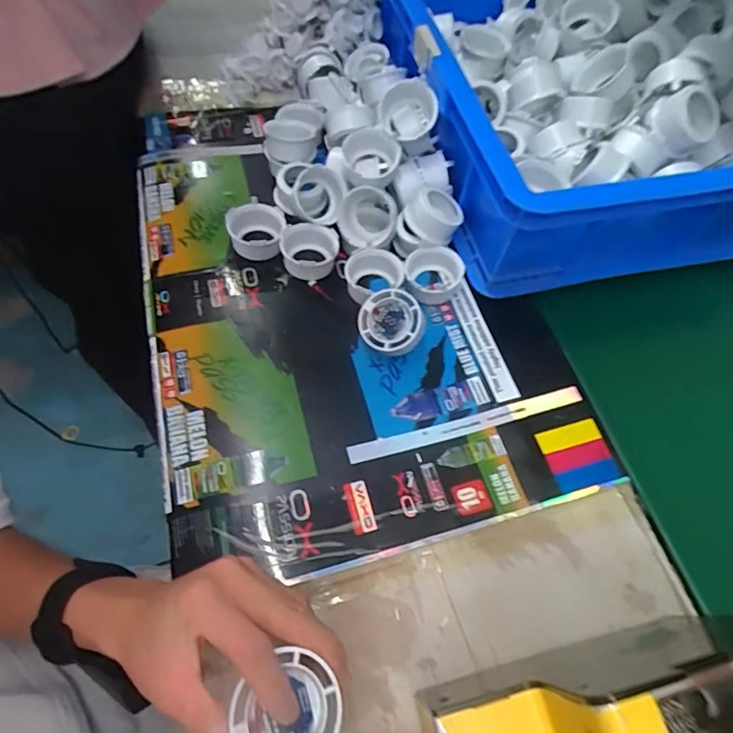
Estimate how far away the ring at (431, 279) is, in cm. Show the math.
Edge pixels: (404, 273), (465, 273)
Actual size ≈ 5.8 cm
Size in the image = 465 − 404 = 61 px
Focal length ≈ 470 px
Distance = focal length × actual size ÷ size in the image = 470 × 5.8 ÷ 61 = 44.7 cm
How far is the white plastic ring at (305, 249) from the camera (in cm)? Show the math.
Edge pixels: (279, 248), (340, 248)
Actual size ≈ 5.8 cm
Size in the image = 340 − 279 = 61 px
Distance = focal length × actual size ÷ size in the image = 470 × 5.8 ÷ 61 = 44.7 cm
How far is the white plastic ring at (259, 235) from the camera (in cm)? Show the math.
Edge pixels: (225, 225), (286, 225)
Actual size ≈ 5.9 cm
Size in the image = 286 − 225 = 61 px
Distance = focal length × actual size ÷ size in the image = 470 × 5.9 ÷ 61 = 45.5 cm
